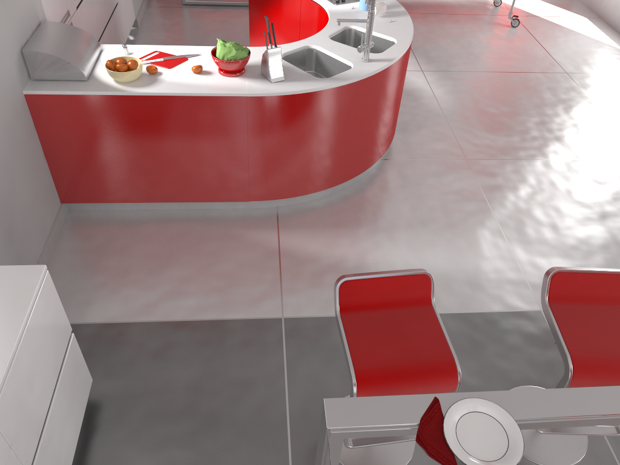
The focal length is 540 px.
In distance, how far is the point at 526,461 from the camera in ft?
4.65

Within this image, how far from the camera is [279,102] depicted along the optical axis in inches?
121

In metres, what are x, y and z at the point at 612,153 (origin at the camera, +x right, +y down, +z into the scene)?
(2.47, -0.65, 4.39)

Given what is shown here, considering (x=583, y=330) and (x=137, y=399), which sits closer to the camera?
(x=583, y=330)

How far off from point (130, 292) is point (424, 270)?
69.0 inches

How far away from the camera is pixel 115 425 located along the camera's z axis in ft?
8.10

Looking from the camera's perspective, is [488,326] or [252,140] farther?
[252,140]

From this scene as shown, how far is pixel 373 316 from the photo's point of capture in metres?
2.07

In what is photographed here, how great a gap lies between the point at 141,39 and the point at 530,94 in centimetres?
389

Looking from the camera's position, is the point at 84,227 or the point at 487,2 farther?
the point at 487,2

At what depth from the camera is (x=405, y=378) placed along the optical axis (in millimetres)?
1901

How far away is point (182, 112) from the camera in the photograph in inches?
121

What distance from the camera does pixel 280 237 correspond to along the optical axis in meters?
3.44

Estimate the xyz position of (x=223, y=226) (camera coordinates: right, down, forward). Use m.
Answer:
(-0.56, -0.04, 3.49)

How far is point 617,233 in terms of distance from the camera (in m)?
3.65

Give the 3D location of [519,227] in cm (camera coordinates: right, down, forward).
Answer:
(142, -3, 364)

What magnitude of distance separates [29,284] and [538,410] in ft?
5.67

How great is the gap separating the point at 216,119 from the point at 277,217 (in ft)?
2.61

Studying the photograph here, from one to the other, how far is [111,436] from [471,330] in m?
1.92

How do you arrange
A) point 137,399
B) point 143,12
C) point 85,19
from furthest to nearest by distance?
point 143,12
point 85,19
point 137,399

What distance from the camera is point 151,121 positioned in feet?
10.1

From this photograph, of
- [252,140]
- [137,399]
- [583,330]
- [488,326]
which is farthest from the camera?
[252,140]

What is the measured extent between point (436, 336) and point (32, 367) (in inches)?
57.0
